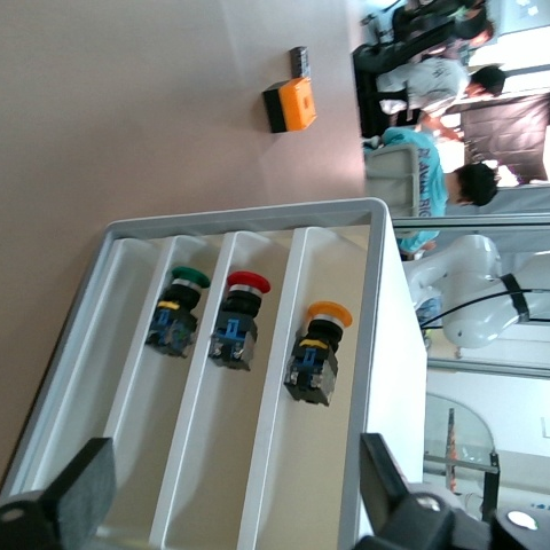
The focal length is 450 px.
Answer left or right: which side of the hand is the orange-yellow capped button located at x=316, y=350 on in the photo? Answer: right
To align with the stationary gripper, must the red-capped located at x=237, y=319 move right? Answer: Yes.
Which vertical direction in the image leads the gripper away from the red-capped located at x=237, y=319? Answer: down
If the gripper travels 10 in the way it's pointing, do its fingertips stop short of the point level with the red-capped located at x=237, y=319? Answer: No.
